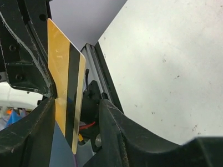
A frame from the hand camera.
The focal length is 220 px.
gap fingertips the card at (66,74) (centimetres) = 2.2
